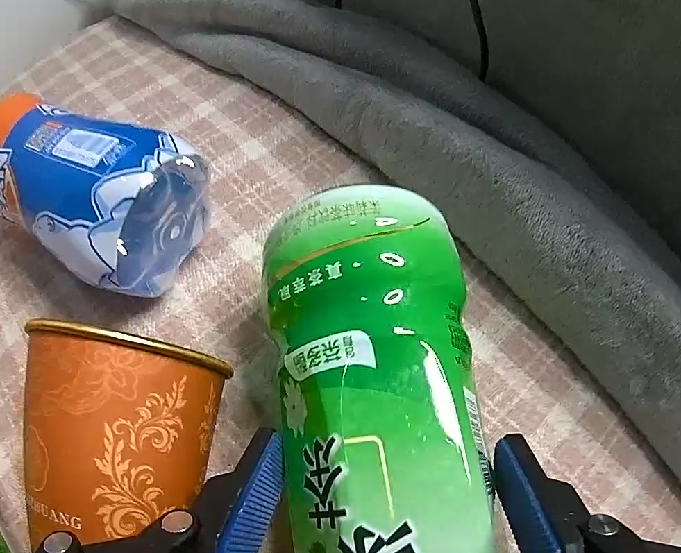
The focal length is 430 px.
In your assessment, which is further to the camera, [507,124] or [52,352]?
[507,124]

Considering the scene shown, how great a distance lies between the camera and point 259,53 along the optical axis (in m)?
0.22

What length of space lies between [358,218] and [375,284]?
0.065 feet

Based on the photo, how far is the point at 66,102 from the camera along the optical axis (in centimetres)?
23.7

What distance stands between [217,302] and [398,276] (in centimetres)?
9.2

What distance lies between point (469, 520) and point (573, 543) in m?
0.03

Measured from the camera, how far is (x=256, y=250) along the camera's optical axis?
18.5cm

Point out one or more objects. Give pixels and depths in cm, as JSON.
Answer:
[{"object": "green cup", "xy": [384, 406], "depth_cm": 9.4}]

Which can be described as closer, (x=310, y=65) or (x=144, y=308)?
(x=144, y=308)

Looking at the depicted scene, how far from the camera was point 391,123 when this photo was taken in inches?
7.17

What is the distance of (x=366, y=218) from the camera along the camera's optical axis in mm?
115

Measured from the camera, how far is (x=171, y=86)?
23.9 cm

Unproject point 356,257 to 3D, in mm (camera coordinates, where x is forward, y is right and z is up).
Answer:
(110, 4, 5)

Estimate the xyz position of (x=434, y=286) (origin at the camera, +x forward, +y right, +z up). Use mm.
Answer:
(111, 25, -2)

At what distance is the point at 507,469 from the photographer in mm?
90

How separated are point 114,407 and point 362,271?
71 millimetres

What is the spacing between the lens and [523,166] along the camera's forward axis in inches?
6.10

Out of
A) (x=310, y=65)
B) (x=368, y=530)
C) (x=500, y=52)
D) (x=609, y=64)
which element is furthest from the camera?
(x=310, y=65)
